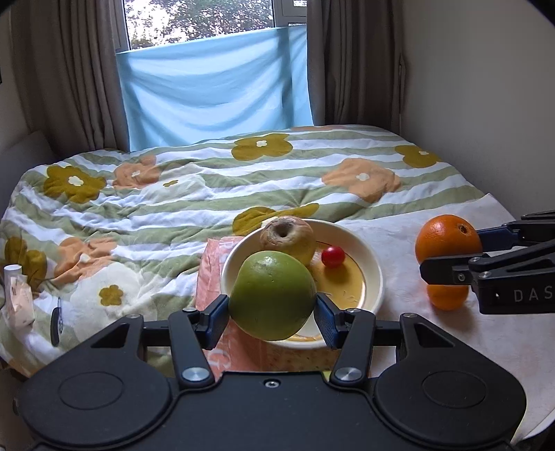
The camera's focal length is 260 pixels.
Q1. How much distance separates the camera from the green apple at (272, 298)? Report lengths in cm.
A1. That's 12.4 centimeters.

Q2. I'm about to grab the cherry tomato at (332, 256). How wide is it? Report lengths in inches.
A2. Around 1.3 inches, I'd say.

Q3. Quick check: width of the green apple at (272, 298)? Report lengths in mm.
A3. roughly 43 millimeters

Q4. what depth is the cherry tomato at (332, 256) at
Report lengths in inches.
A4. 13.1 inches.

